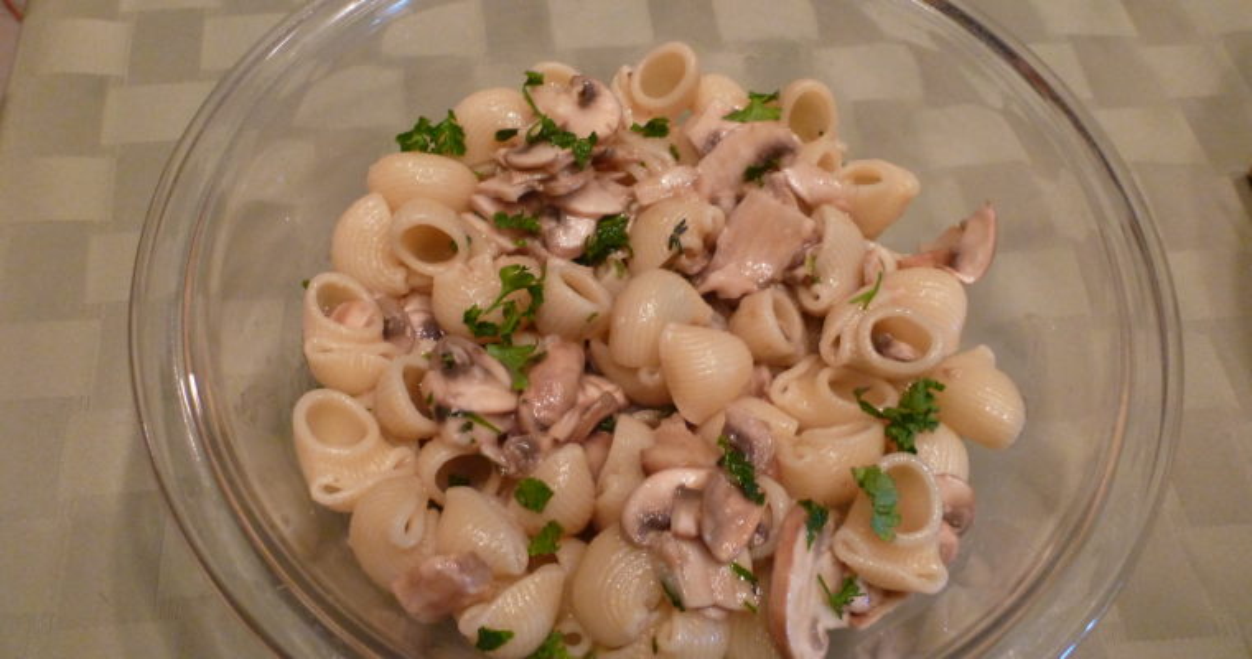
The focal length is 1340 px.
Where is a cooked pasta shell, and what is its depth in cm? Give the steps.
Pixel: (910, 536)
Edge pixels: (888, 588), (911, 455)
Apparent size = √((911 - 888)² + (588 - 455)²) = 135 px
Real size ≈ 3.0 cm
Depth = focal length · real size / apparent size = 1340 · 3.0 / 135 = 29.8 cm
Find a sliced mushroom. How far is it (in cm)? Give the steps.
Pixel: (756, 246)
Edge pixels: (707, 292), (794, 208)
Apparent size = √((794 - 707)² + (292 - 208)²) = 121 px
Real size ≈ 3.1 cm
Depth = focal length · real size / apparent size = 1340 · 3.1 / 121 = 34.3 cm
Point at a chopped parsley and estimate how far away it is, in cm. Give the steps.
Pixel: (906, 412)
Edge pixels: (870, 415), (938, 404)
Apparent size = √((938 - 870)² + (415 - 404)²) = 69 px
Real size ≈ 1.6 cm
Depth = focal length · real size / apparent size = 1340 · 1.6 / 69 = 31.1 cm
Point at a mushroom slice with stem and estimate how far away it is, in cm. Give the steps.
Pixel: (658, 503)
Edge pixels: (623, 534), (694, 468)
Apparent size = √((694 - 623)² + (534 - 468)²) = 97 px
Real size ≈ 2.1 cm
Depth = focal length · real size / apparent size = 1340 · 2.1 / 97 = 29.0 cm
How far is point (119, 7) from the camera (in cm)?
43.4
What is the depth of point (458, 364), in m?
0.31
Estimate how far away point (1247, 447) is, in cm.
37.5
